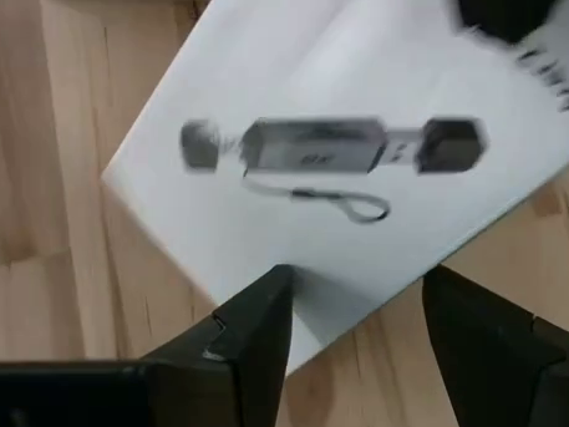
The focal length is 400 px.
Input: What's the distance from my viewpoint to point (x=100, y=101)? Answer in a sentence.
Output: The distance from the camera to point (x=100, y=101) comes out to 147 mm.
Input: What's the distance from my viewpoint to point (x=562, y=76)? Answer in a sentence.
Output: The distance from the camera to point (x=562, y=76) comes out to 73 mm.
Input: What's the distance from my viewpoint to point (x=34, y=279)? Answer in a sentence.
Output: The distance from the camera to point (x=34, y=279) comes out to 135 mm.
Input: What's the distance from my viewpoint to point (x=445, y=311)? Answer in a sentence.
Output: The distance from the camera to point (x=445, y=311) comes out to 86 mm.
